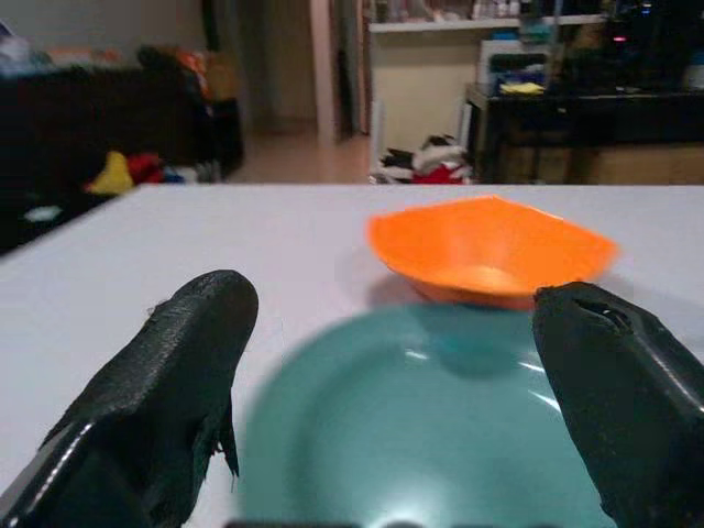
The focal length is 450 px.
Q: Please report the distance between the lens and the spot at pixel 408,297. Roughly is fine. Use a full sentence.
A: In camera coordinates, the spot at pixel 408,297 has a depth of 15 inches.
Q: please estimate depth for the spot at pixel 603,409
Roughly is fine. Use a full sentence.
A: From the lens, the spot at pixel 603,409 is about 3 inches away.
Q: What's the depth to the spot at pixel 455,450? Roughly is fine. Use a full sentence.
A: From the viewpoint of this photo, the spot at pixel 455,450 is 10 inches away.
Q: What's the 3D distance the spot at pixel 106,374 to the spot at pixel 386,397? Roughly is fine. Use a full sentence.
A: The distance of the spot at pixel 106,374 from the spot at pixel 386,397 is about 9 inches.
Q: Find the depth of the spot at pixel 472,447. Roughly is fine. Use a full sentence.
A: The depth of the spot at pixel 472,447 is 10 inches.
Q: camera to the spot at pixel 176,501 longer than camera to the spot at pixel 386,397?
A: No
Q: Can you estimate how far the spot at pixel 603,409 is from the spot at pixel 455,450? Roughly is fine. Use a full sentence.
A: As the crow flies, the spot at pixel 455,450 to the spot at pixel 603,409 is 7 inches.
